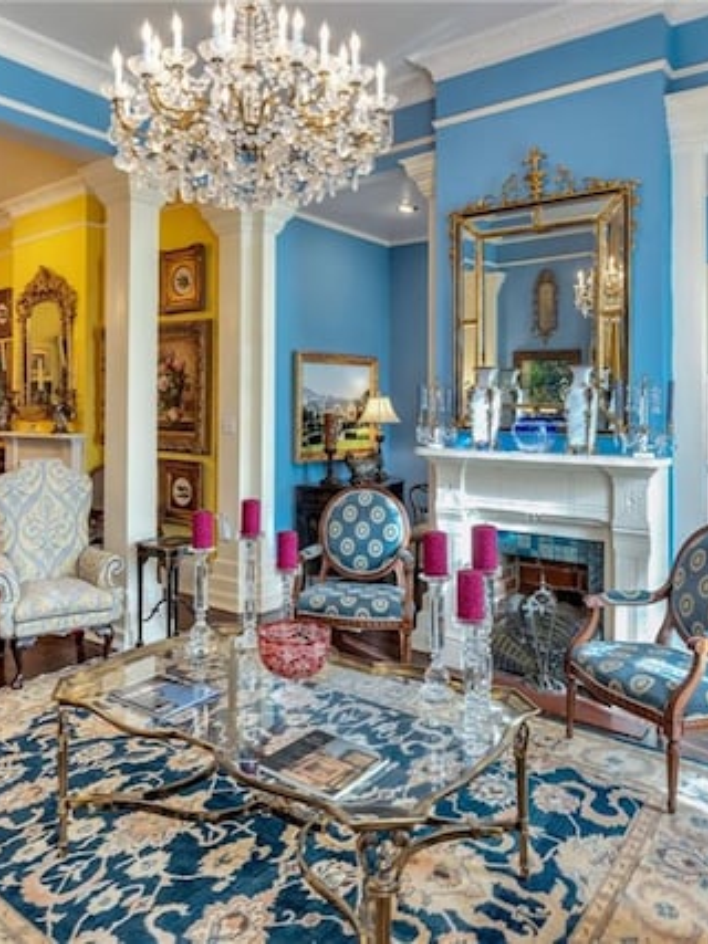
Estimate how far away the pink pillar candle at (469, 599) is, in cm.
185.1
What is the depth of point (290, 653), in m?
2.154
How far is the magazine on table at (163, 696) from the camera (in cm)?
221.1
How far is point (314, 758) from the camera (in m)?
1.783
